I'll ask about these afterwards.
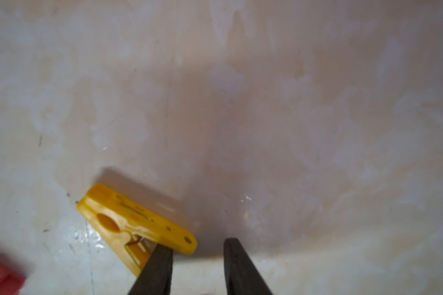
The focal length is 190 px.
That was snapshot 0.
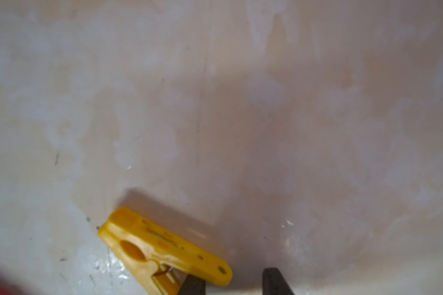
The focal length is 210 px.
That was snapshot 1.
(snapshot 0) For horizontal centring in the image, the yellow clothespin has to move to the right.
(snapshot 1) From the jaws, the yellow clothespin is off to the left as seen in the photo.
